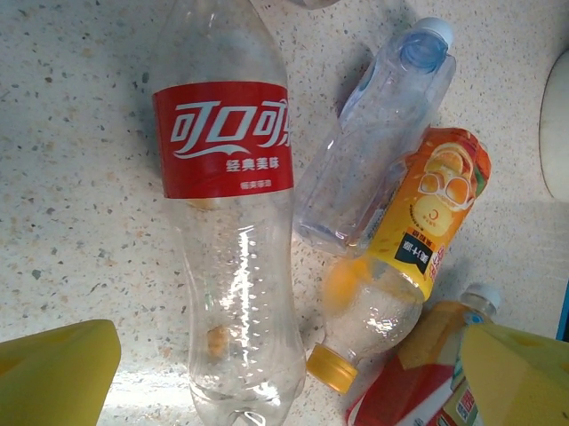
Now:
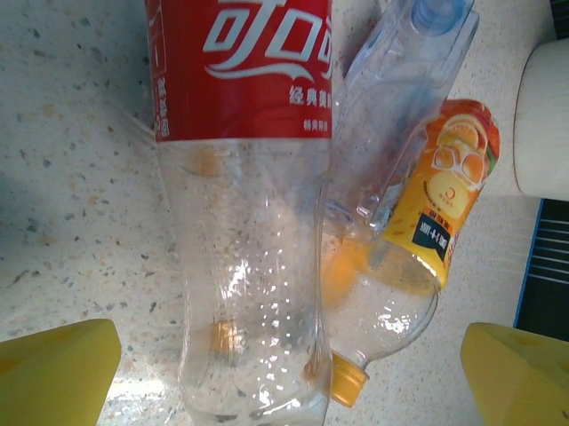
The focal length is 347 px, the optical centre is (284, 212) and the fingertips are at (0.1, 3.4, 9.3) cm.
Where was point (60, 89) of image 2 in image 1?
[117, 161]
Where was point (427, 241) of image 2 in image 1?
[408, 257]
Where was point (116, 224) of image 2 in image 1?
[156, 250]
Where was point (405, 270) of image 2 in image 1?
[390, 281]
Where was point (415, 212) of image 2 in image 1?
[400, 232]
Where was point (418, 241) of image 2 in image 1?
[400, 258]
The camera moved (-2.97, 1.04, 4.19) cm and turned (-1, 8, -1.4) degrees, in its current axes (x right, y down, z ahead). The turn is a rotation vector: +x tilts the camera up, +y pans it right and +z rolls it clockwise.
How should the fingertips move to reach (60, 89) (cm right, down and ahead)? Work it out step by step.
In image 1: (117, 161)
Lens distortion: small
With the camera's turn undone = (117, 161) rotated by (1, -8, 1.4) degrees = (53, 145)
Parallax in y = 145 - 89 = 56 px
Pixels from centre = 145 - 212 = -67 px
Depth = (focal length · move down - pixels from centre · move ahead) / parallax = (347 · 1.04 - (-67) · 4.19) / 56 = (360.88 - (-280.73)) / 56 = 641.61 / 56 = 11.5 cm
Right of the camera = (x - centre x) · depth / focal length = (60 - 284) · 11.5 / 347 = -7.4 cm
Down from the camera = (y - centre y) · depth / focal length = (89 - 212) · 11.5 / 347 = -4.1 cm
From the fingertips = (right, down, depth) - fingertips = (-7.4, -4.1, 11.5) - (0.1, 3.4, 9.3) = (-7.5, -7.5, 2.2) cm
Between the fingers? no
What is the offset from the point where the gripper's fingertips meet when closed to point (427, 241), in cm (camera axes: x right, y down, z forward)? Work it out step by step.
In image 1: (408, 257)
Lens distortion: small
With the camera's turn undone = (408, 257) rotated by (1, -8, 1.4) degrees = (354, 252)
Parallax in x = 354 - 427 = -73 px
Pixels from centre = 354 - 284 = 70 px
Depth = (focal length · move right - pixels from centre · move ahead) / parallax = (347 · (-2.97) - 70 · 4.19) / (-73) = (-1030.59 - 293.3) / (-73) = -1323.89 / (-73) = 18.1 cm
Right of the camera = (x - centre x) · depth / focal length = (427 - 284) · 18.1 / 347 = 7.5 cm
Down from the camera = (y - centre y) · depth / focal length = (241 - 212) · 18.1 / 347 = 1.5 cm
From the fingertips = (right, down, depth) - fingertips = (7.5, 1.5, 18.1) - (0.1, 3.4, 9.3) = (7.4, -1.9, 8.8) cm
Between the fingers? no
